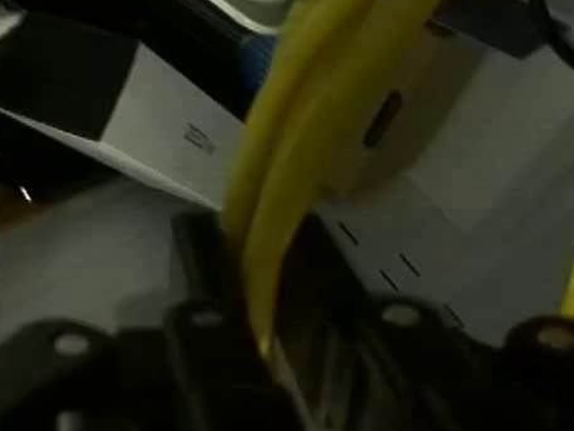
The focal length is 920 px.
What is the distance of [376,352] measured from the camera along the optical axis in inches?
4.82

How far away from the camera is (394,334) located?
126 mm

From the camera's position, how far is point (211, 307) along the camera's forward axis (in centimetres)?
12.7

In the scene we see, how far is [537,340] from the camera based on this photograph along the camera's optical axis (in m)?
0.127

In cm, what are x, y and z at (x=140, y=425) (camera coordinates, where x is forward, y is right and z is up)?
(11.9, -1.9, -2.8)

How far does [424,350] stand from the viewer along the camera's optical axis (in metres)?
0.121

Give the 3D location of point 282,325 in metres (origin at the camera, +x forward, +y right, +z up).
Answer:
(0.158, -0.001, -0.019)

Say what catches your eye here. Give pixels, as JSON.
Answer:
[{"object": "cable", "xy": [283, 144]}]

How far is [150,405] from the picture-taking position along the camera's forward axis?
11.9cm

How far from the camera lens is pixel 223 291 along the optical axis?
0.440ft

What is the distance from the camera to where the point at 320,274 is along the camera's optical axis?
0.146 metres
